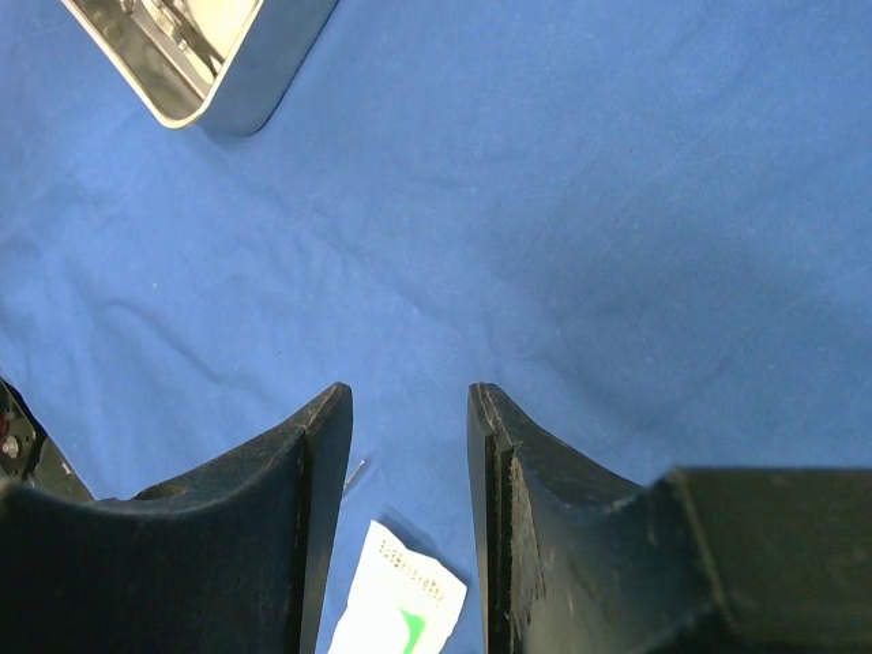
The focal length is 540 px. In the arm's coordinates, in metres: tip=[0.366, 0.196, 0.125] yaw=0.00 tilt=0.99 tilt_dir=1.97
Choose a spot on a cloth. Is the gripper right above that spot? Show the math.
Cloth: at (594, 207)
Spot straight below the gripper: (528, 371)
Gap right in the picture ~ 0.029 m
Gap up in the picture ~ 0.068 m
Picture right, in the arm's axes = (cos(yaw), sin(yaw)) = (cos(0.00), sin(0.00)) = (1.000, 0.000)
Picture up, in the arm's axes = (-sin(yaw), cos(yaw)) = (0.000, 1.000)
Move = gap right * picture right + gap up * picture up = 0.029 * (1.000, 0.000) + 0.068 * (0.000, 1.000) = (0.029, 0.068) m
Goal = tip + move = (0.366, 0.196) + (0.029, 0.068) = (0.395, 0.264) m
Distance to move = sqrt(0.029**2 + 0.068**2) = 0.074 m
Lined up (within 0.02 m)? 0.074 >= 0.02, so no
